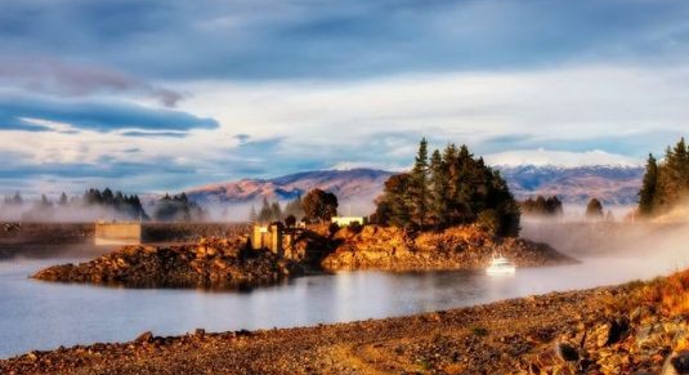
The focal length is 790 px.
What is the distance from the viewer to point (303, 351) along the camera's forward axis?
99.4ft

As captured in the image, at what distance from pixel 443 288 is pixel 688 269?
53429 millimetres

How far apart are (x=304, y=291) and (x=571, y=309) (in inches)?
1498

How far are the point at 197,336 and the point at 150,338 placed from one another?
6.97 feet

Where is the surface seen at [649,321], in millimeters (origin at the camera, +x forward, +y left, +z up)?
(20712, -8002, -3516)

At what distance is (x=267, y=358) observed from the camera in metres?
29.0

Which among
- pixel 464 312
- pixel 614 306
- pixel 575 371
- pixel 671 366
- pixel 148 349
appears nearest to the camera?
pixel 671 366

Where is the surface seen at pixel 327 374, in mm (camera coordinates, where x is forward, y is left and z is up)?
(25341, 534, -5976)

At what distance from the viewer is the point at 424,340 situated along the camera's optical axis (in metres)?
30.4

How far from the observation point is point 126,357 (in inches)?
1232

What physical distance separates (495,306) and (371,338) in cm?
1494

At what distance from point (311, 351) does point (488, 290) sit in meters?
45.0

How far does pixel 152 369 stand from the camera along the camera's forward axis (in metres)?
27.9

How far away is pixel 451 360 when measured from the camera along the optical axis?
25.8 meters

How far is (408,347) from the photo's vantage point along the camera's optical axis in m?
28.8

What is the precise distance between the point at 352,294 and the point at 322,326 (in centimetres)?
3213

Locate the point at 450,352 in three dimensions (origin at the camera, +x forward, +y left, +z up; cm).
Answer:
(2733, -365, -570)

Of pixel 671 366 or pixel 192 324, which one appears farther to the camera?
pixel 192 324

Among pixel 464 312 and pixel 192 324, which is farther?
pixel 192 324

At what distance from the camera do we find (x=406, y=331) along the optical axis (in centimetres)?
3533

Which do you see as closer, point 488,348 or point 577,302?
point 488,348

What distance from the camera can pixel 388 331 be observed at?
35621mm

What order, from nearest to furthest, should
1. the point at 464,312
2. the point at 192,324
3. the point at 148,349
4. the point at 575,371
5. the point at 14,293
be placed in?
1. the point at 575,371
2. the point at 148,349
3. the point at 464,312
4. the point at 192,324
5. the point at 14,293
